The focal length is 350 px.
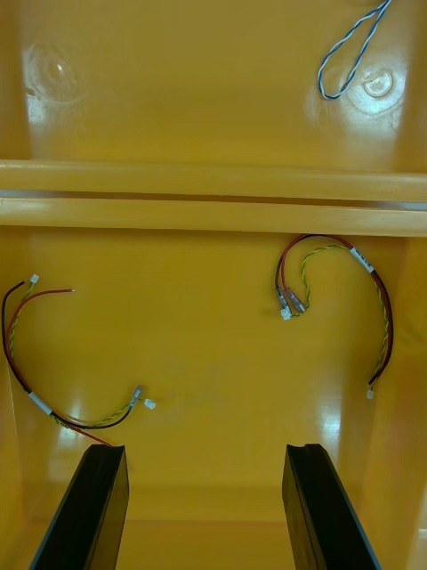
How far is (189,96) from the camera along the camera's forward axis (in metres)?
0.228

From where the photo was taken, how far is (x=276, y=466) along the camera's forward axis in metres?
0.305

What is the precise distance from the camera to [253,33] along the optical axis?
21.9 centimetres

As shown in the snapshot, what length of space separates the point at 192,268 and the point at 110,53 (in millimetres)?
149

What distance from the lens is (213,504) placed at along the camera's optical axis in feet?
1.029

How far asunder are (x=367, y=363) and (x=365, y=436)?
0.227 ft

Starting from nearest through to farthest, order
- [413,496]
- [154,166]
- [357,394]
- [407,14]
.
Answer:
[154,166] < [407,14] < [413,496] < [357,394]

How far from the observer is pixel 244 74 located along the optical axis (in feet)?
0.738

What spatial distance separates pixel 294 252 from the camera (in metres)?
0.257

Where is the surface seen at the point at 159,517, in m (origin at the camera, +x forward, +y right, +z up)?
(0.316, -0.042, -0.211)

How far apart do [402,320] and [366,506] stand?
176 millimetres

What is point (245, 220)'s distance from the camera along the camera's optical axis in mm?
186

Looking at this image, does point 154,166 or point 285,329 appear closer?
point 154,166

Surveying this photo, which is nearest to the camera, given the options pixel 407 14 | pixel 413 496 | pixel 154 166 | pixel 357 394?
pixel 154 166

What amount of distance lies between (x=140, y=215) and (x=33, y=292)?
0.424 feet

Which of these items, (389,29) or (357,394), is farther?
(357,394)

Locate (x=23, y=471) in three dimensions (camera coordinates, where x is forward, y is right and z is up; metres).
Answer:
(0.302, -0.159, -0.163)

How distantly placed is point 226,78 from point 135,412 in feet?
0.843

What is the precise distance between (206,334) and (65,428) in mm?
145

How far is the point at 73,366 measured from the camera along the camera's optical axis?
0.910 feet

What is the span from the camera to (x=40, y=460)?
0.983ft

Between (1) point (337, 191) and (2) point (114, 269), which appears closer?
(1) point (337, 191)

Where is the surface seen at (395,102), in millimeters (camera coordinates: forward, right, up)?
(232, 126, 121)
